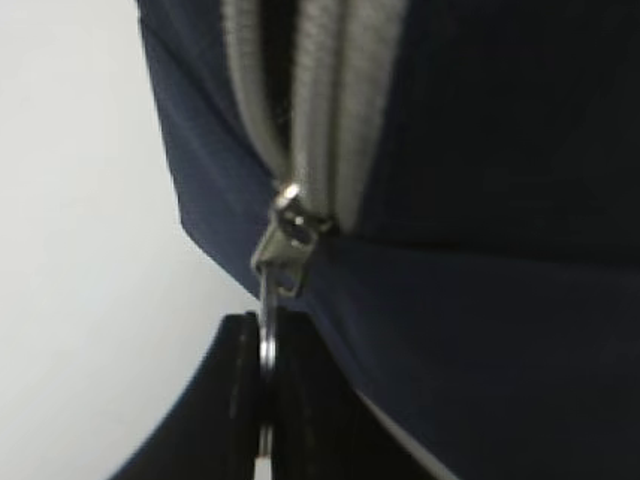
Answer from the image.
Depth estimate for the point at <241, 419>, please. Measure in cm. 8.7 cm
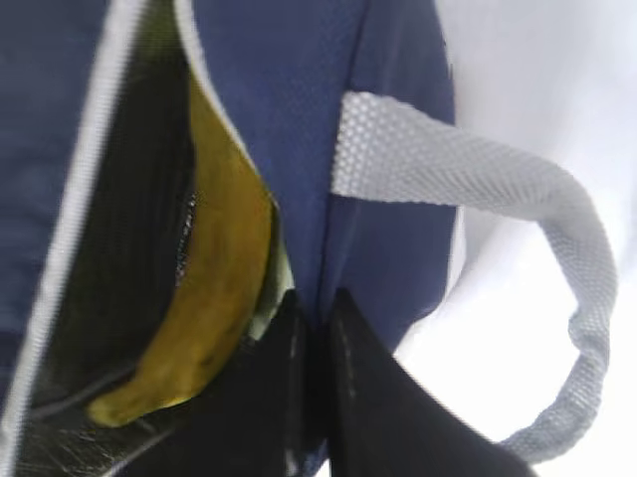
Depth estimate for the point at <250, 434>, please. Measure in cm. 6.4 cm
